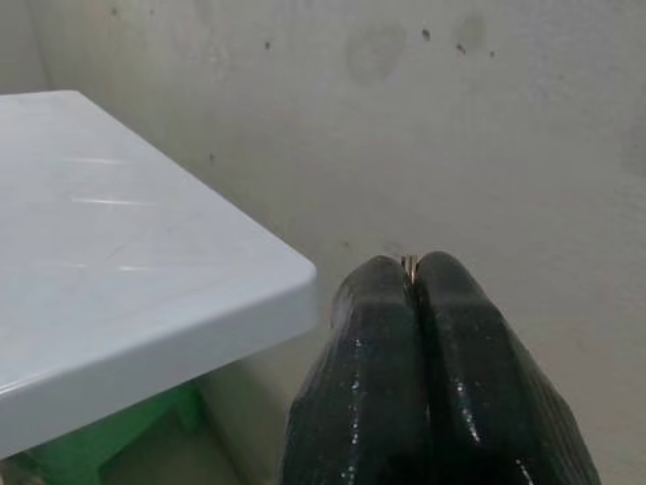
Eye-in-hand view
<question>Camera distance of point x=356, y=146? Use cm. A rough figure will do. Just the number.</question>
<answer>51</answer>
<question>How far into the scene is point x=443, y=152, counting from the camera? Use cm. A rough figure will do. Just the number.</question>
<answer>41</answer>
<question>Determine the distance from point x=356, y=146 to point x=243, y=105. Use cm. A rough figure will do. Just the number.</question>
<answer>23</answer>
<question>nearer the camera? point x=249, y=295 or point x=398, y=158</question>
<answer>point x=249, y=295</answer>
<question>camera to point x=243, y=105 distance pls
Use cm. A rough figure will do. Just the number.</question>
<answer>68</answer>
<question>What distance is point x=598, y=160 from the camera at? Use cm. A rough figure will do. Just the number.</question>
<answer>31</answer>
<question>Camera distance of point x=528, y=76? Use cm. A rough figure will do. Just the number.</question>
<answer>33</answer>
